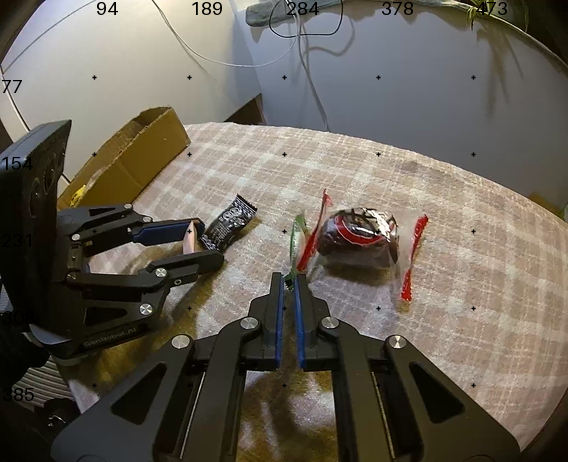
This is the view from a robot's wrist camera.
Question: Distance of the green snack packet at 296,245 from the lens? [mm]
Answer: 136

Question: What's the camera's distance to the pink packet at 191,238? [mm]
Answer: 146

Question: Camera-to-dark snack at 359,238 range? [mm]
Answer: 102

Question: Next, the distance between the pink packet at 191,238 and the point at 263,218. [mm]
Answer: 56

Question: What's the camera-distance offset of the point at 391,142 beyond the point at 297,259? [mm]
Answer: 412

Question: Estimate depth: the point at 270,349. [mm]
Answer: 67

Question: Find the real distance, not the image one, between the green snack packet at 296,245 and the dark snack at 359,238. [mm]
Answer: 45

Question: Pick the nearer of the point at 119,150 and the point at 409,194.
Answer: point at 409,194

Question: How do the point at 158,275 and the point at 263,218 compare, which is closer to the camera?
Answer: point at 158,275

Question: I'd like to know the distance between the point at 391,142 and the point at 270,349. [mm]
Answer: 631

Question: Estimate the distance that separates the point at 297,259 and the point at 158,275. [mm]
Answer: 84

